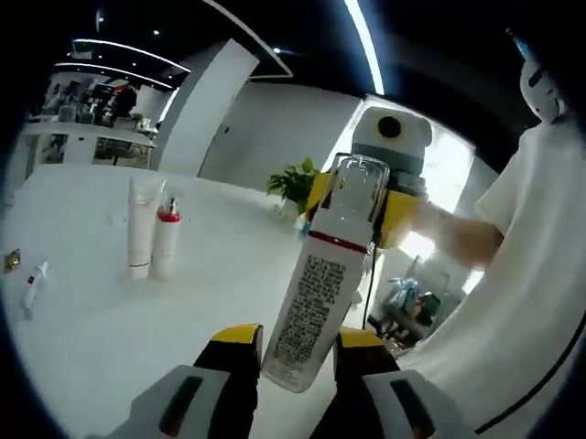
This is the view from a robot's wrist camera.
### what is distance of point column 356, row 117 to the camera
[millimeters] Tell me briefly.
It's about 2173 millimeters away.

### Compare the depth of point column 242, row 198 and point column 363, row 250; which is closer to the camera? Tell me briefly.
The nearer one is point column 363, row 250.

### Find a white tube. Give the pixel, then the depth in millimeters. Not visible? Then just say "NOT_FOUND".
column 144, row 224, 222 millimeters

